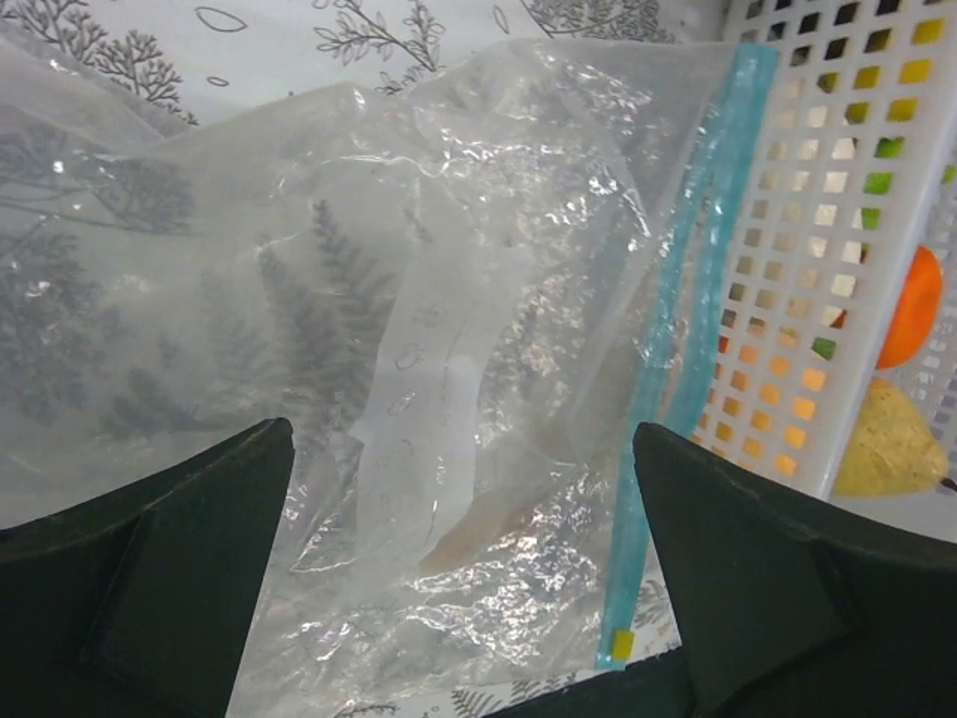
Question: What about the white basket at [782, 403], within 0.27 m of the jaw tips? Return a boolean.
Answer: True

